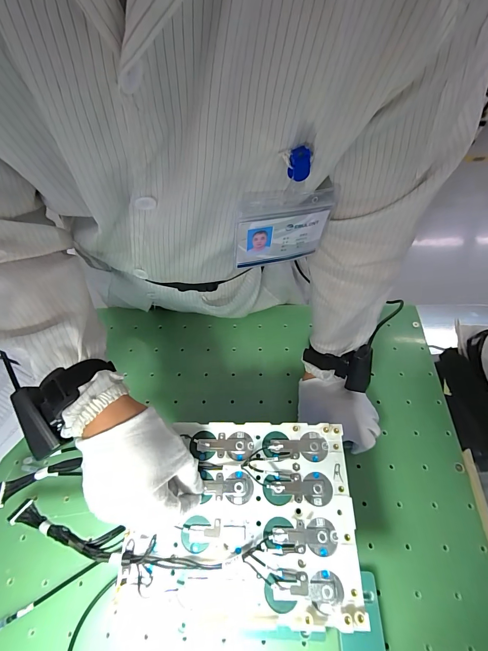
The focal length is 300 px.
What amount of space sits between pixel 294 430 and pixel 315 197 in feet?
0.810

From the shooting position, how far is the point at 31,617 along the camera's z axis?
1.279 ft

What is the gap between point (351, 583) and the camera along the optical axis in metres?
0.284

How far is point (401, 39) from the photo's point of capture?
17.2cm

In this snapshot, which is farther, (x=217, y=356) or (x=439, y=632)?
(x=217, y=356)

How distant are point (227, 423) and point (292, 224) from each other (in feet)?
0.764

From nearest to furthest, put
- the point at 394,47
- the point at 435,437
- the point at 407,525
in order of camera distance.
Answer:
the point at 394,47
the point at 407,525
the point at 435,437

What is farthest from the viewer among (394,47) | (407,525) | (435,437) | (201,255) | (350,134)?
(435,437)

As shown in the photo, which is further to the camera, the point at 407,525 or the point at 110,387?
the point at 407,525

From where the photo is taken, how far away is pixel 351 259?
0.339 m

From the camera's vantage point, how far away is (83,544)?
308 mm

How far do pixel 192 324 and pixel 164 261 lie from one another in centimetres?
26.6

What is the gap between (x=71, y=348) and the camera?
283 millimetres

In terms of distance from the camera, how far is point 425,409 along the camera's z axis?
50.5cm

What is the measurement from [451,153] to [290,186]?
0.147 m

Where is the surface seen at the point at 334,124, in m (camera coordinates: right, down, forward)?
(0.064, -0.143, 0.213)

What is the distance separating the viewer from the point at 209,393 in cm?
53.8

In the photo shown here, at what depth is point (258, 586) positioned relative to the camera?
28.6 centimetres

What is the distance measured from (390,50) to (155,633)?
622mm

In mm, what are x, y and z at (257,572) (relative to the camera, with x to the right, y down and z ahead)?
(13, 235, 287)

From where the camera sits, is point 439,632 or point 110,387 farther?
point 439,632

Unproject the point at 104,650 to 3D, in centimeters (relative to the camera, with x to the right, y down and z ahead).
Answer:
(-17.3, 40.4, 37.3)

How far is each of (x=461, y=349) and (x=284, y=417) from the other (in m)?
0.317
